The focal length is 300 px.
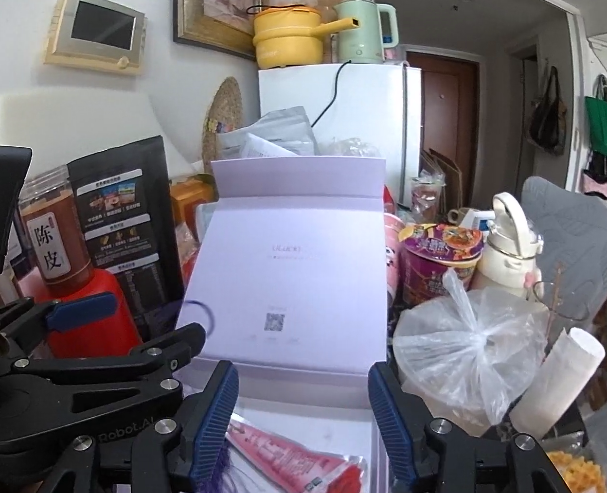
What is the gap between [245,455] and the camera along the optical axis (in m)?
0.219

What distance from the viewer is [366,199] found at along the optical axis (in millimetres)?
376

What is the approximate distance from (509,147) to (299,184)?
9.986 feet

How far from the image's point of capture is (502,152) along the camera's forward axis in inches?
100.59

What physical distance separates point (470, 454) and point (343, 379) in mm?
211

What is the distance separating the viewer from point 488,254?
366 mm

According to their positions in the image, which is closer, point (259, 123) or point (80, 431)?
point (80, 431)

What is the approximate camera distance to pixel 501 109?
243.4cm

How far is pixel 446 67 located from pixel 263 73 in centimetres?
323.1

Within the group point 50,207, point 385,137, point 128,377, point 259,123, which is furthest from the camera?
point 385,137

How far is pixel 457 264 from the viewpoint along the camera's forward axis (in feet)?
1.171

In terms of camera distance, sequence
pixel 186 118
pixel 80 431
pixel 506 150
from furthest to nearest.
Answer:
pixel 506 150 → pixel 186 118 → pixel 80 431

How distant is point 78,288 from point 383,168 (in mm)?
362

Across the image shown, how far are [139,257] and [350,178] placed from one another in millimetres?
273

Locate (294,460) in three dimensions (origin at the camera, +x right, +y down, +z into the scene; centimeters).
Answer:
(-0.8, 18.5, 21.3)

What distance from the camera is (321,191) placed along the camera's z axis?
1.257 feet

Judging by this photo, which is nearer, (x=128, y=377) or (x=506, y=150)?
(x=128, y=377)

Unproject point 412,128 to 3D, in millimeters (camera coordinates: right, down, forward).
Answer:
(330, -374, 835)

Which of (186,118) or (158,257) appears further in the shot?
(186,118)

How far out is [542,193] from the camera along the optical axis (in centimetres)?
58.9

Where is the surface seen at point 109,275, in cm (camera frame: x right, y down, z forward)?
(-19.8, 2.4, 26.0)

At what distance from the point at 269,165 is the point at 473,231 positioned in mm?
316

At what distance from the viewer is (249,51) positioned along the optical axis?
0.871 meters
